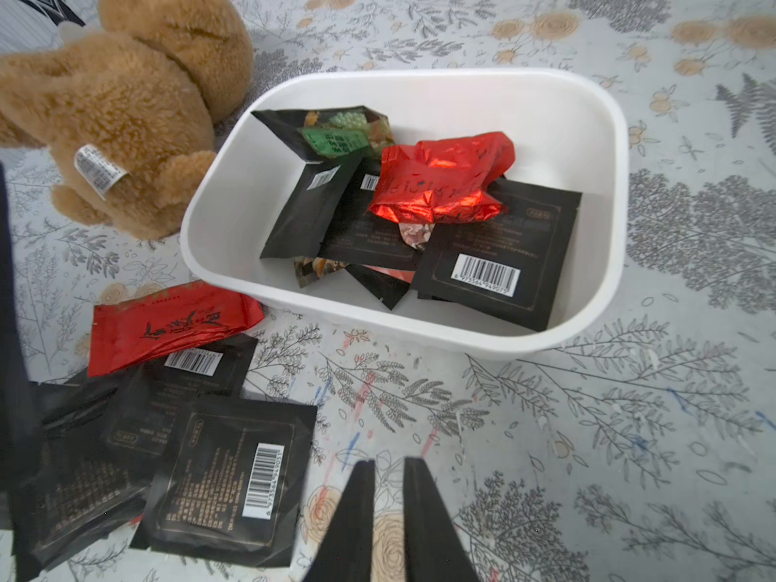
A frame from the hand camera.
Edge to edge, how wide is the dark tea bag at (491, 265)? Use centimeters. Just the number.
7.7

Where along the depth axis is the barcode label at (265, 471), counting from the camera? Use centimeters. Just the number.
18.6

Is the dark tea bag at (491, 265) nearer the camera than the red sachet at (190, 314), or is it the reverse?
dark tea bag

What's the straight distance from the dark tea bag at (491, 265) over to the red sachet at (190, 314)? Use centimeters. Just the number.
20.4

